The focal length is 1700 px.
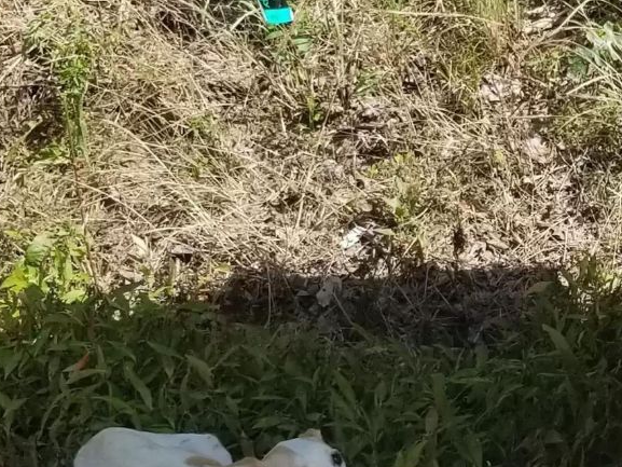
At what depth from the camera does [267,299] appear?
5458 mm

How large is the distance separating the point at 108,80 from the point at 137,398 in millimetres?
1663

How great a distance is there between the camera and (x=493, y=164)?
562cm

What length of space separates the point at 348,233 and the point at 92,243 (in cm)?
84

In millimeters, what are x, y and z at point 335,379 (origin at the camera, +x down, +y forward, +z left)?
(397, 4692, -69)

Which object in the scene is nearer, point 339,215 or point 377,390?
point 377,390

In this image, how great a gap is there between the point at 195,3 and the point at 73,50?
471 millimetres

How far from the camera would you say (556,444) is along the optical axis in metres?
4.30

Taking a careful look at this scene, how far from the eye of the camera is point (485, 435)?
441cm

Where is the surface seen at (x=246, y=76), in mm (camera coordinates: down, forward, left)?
(-552, 6093, 220)

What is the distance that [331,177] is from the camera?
5781 mm

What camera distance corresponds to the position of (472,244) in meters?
5.46

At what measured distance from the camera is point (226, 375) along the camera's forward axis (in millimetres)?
4875

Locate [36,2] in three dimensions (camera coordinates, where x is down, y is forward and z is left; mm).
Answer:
(-828, 6364, 971)

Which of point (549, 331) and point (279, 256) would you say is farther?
point (279, 256)

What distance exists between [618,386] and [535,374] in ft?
0.91

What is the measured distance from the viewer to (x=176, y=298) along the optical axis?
5.38 metres

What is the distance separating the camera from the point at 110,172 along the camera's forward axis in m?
5.93

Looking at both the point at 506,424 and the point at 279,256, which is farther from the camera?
the point at 279,256

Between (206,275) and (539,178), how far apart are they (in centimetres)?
112

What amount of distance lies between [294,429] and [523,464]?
0.64 meters
